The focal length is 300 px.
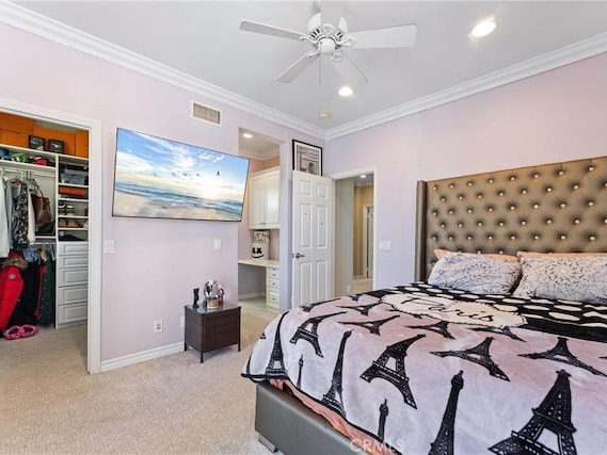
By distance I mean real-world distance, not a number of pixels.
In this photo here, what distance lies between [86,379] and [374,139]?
3914 millimetres

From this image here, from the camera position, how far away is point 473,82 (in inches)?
118

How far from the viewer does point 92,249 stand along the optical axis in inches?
101

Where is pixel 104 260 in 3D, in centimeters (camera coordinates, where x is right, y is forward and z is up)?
(-172, 261, -29)

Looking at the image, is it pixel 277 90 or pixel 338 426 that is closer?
pixel 338 426

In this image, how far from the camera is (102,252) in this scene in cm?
260

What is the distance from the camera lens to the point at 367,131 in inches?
159

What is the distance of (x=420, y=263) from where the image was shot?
329cm

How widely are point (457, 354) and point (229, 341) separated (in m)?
2.36

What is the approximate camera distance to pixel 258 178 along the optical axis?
5352mm

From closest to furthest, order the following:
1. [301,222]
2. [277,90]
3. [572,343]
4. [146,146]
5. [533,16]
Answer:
[572,343]
[533,16]
[146,146]
[277,90]
[301,222]

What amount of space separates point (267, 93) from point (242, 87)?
27 centimetres

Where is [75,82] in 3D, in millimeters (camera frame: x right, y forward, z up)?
(-1862, 2463, 1185)

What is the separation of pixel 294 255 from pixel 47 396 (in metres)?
2.64

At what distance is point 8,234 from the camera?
3328mm

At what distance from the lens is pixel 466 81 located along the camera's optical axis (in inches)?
118

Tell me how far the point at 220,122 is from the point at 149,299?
201 centimetres

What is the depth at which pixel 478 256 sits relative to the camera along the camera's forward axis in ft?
8.45

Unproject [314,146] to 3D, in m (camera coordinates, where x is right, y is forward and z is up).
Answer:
(0.16, 4.42, 1.20)

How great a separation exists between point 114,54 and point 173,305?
7.66 ft

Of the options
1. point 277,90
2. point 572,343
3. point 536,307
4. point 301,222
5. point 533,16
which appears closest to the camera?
point 572,343

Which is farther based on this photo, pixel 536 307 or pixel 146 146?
pixel 146 146

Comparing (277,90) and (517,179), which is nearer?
(517,179)
